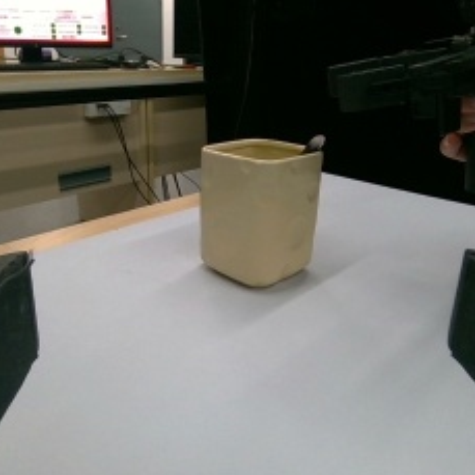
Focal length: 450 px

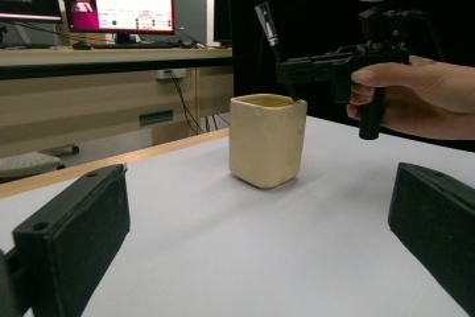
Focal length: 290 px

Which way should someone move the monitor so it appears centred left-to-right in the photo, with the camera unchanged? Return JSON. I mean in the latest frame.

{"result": "right"}

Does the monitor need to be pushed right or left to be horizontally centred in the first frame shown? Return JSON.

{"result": "right"}

